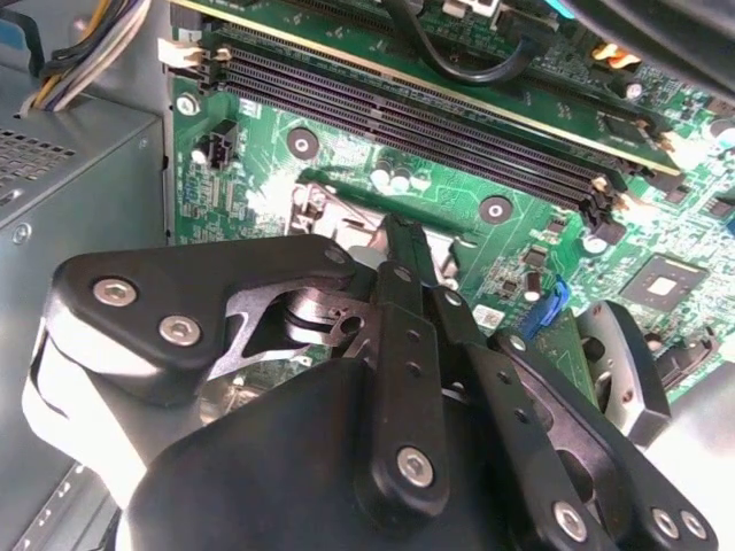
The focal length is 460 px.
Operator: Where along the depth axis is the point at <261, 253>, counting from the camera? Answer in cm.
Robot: ~9.9 centimeters
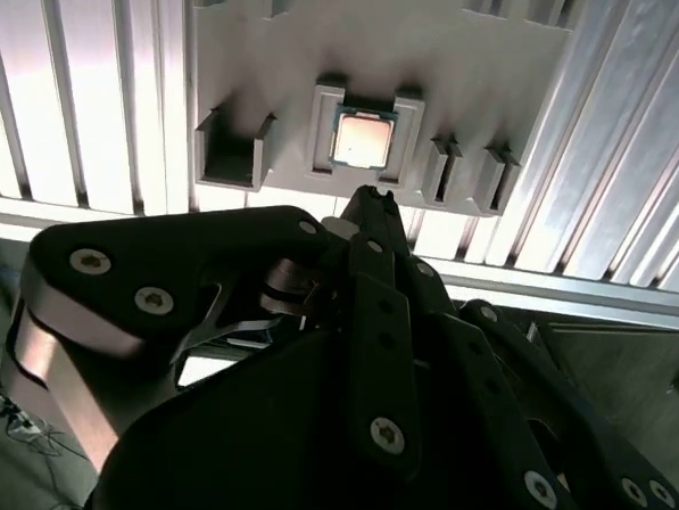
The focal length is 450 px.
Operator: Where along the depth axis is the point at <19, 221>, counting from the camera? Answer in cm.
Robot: ~33.2 centimeters
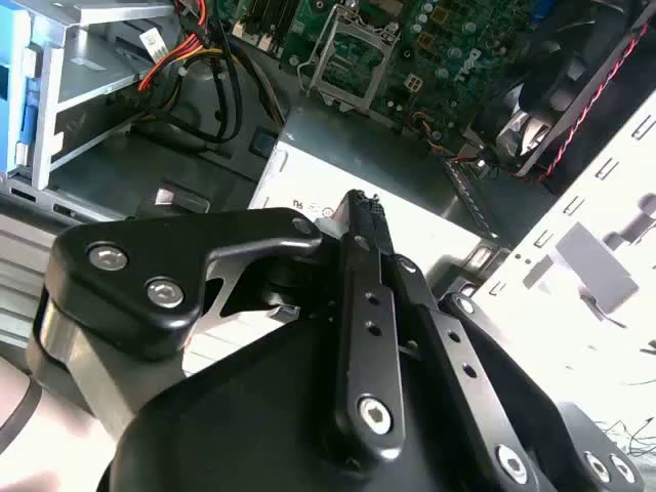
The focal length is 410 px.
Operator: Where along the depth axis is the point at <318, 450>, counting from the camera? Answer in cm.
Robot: ~6.2 centimeters
